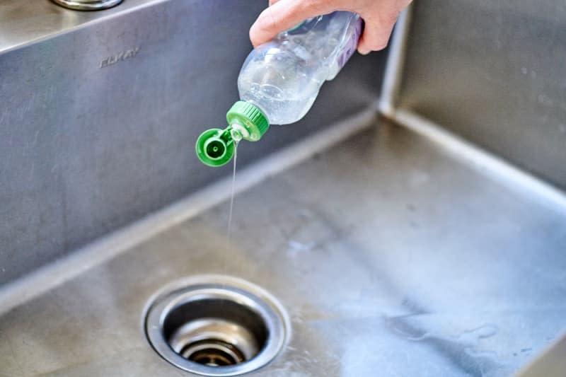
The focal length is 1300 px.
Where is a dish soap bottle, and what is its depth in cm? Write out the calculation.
Position in the image: (282, 80)
Edge pixels: (201, 160), (356, 14)
Apparent size = √((356 − 201)² + (160 − 14)²) = 213 px
Actual size ≈ 17.0 cm
Depth = focal length × actual size / apparent size = 1300 × 17.0 / 213 = 103.8 cm
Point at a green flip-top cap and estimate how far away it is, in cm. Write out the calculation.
Position in the image: (230, 135)
Edge pixels: (199, 159), (261, 111)
Apparent size = √((261 − 199)² + (159 − 111)²) = 78 px
Actual size ≈ 5.8 cm
Depth = focal length × actual size / apparent size = 1300 × 5.8 / 78 = 96.7 cm
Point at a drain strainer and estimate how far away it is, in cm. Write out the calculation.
Position in the image: (216, 326)
Edge pixels: (145, 320), (288, 330)
Apparent size = √((288 − 145)² + (330 − 320)²) = 143 px
Actual size ≈ 11.8 cm
Depth = focal length × actual size / apparent size = 1300 × 11.8 / 143 = 107.3 cm
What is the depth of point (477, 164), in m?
1.242
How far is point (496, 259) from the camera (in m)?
1.130
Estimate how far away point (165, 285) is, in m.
1.076
